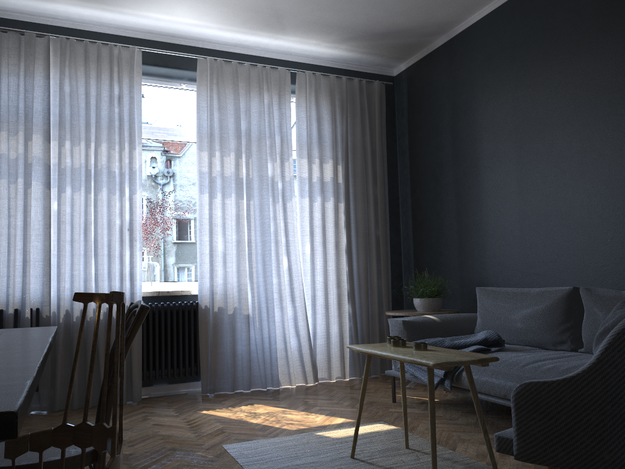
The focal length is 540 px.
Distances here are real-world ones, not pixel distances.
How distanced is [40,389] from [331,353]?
7.52 feet

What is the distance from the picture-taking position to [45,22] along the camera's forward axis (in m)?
4.22

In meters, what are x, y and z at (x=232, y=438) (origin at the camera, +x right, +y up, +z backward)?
(-0.45, -1.10, -3.05)

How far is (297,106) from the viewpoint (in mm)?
4876

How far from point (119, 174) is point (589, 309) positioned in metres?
3.37

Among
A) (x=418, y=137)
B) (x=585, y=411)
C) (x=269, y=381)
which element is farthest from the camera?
(x=418, y=137)

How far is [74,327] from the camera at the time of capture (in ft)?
12.9

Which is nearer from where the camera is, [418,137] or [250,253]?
[250,253]

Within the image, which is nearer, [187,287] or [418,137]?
[187,287]

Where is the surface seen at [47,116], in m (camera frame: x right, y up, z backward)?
(-1.96, 0.94, -4.01)

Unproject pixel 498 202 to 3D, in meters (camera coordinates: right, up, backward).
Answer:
(1.43, 0.31, -4.17)

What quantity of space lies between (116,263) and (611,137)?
11.5 ft

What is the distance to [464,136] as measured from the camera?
14.9 feet

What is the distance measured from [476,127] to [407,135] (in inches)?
39.4

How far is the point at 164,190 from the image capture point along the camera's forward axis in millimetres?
4711

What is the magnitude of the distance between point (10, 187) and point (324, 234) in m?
2.49

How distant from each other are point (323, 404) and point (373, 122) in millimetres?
2718

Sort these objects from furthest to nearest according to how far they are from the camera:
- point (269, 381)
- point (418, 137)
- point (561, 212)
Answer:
1. point (418, 137)
2. point (269, 381)
3. point (561, 212)

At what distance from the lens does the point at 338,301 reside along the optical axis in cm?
486

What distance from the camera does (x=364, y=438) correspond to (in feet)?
9.73

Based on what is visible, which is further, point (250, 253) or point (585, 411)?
point (250, 253)

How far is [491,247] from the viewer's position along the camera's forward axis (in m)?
4.24

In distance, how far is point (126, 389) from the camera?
13.5 feet
